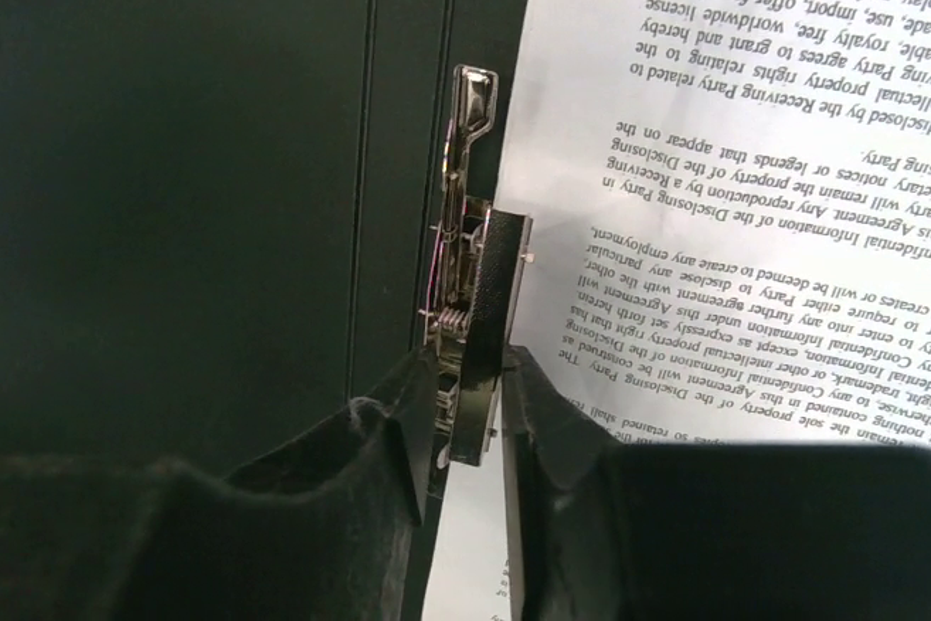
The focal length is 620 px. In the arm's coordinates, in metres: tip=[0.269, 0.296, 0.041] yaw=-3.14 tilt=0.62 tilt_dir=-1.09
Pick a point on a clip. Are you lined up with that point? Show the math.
Clip: at (481, 238)
Where the gripper would land if lowered vertically: (469, 353)
Error right in the picture ≈ 0.000 m
Error up in the picture ≈ 0.027 m
Picture right, in the arm's axes = (cos(yaw), sin(yaw)) = (cos(-3.14), sin(-3.14)) = (-1.000, -0.002)
Picture up, in the arm's axes = (-sin(yaw), cos(yaw)) = (0.002, -1.000)
Move = error right · picture right + error up · picture up = 0.000 · (-1.000, -0.002) + 0.027 · (0.002, -1.000) = (0.000, -0.027) m
Target = tip + move = (0.269, 0.296) + (0.000, -0.027) = (0.269, 0.269) m
Length of the move = √(0.000² + (-0.027)²) = 0.027 m
Lined up (within 0.02 m)? 0.027 ≥ 0.02, so no
